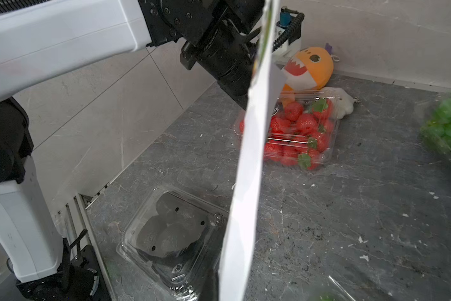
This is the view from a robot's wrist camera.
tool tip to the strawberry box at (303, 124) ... 385 millimeters
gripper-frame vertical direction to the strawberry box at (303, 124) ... down
